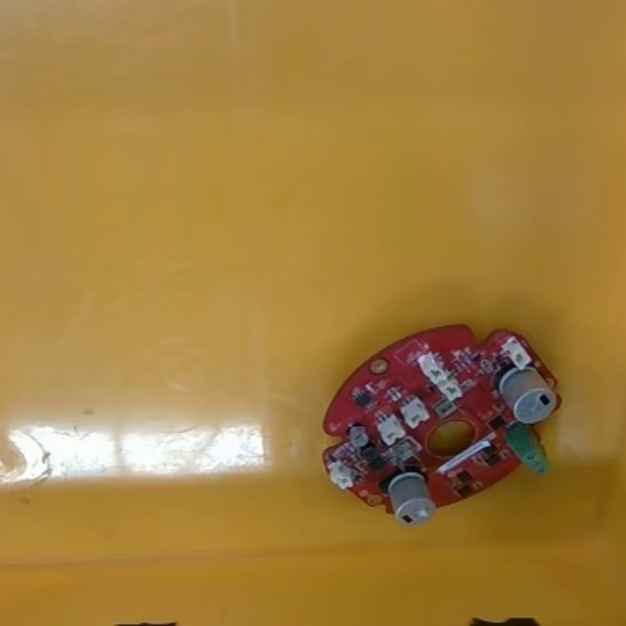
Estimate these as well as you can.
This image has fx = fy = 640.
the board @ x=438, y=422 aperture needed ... 0.093 meters
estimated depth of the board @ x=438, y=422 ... 0.248 meters
